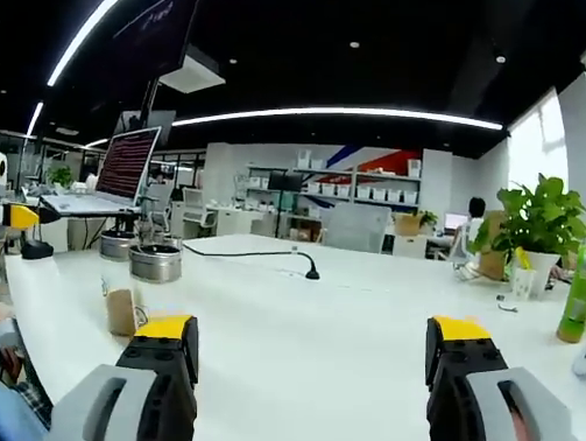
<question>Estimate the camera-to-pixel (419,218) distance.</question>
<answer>2.65 m</answer>
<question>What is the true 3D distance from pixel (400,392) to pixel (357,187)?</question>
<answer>5.22 m</answer>
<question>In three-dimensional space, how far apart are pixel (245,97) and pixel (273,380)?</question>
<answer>4.25 m</answer>
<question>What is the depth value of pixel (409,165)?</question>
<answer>4.61 m</answer>
